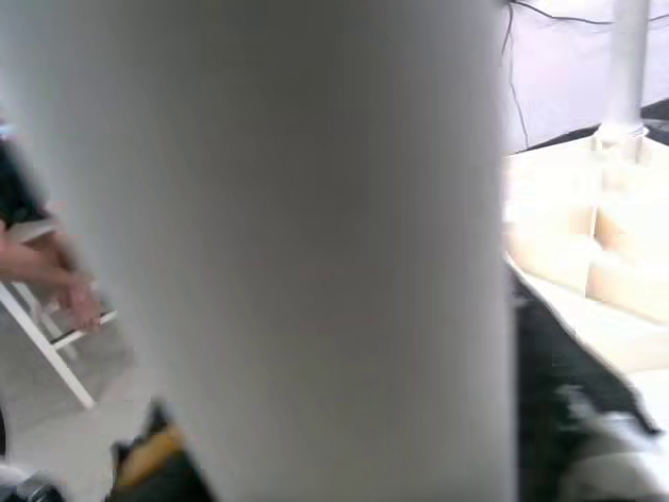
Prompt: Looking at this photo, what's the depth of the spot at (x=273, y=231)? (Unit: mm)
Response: 52

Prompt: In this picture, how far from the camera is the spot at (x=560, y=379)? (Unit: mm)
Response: 71

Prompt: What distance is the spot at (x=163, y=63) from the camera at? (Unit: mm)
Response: 47

